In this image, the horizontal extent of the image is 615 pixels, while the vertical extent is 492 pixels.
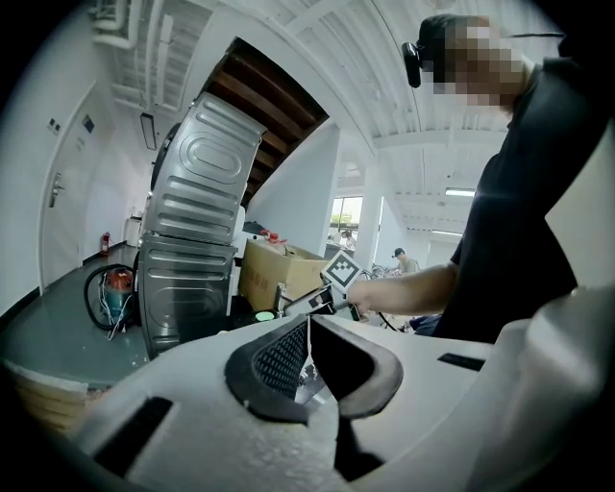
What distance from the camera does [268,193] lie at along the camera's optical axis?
6.895 feet

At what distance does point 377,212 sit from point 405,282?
1.884 m

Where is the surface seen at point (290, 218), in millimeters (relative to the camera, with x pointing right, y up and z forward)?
(-198, 306, 1711)

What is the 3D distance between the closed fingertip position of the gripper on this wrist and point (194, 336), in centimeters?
55.7

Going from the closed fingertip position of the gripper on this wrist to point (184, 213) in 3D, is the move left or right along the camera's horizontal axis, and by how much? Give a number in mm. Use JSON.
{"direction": "left", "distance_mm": 623}

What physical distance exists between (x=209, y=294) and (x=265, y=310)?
0.359 metres

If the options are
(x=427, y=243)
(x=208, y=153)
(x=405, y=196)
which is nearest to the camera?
(x=208, y=153)

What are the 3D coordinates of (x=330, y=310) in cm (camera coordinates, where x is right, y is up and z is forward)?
(5.2, -15.2, 31.1)

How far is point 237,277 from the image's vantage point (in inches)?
53.51

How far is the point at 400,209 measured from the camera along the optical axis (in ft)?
12.530

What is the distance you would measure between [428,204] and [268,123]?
11.639 ft

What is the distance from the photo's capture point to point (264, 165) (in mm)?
1830

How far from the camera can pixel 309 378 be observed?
352 millimetres

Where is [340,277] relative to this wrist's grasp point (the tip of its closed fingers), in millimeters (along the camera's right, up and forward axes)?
(60, -14, 178)

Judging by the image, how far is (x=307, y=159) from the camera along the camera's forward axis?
1673 millimetres

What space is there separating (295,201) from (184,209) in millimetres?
1245

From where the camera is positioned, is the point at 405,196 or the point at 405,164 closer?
the point at 405,164

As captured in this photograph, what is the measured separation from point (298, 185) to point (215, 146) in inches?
45.41

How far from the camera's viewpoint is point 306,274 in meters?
0.951

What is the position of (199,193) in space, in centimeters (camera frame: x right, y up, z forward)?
(-56.2, 26.4, 63.3)

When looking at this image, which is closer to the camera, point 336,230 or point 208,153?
point 208,153

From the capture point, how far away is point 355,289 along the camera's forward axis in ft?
0.972

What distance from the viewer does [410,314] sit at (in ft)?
0.846

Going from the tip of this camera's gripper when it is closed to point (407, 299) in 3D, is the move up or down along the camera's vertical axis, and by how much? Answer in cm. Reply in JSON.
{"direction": "down", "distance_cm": 6.1}

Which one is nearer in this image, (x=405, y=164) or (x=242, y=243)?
(x=242, y=243)

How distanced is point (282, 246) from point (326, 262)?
1.167ft

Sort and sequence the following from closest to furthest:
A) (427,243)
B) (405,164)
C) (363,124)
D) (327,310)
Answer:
(327,310)
(363,124)
(405,164)
(427,243)
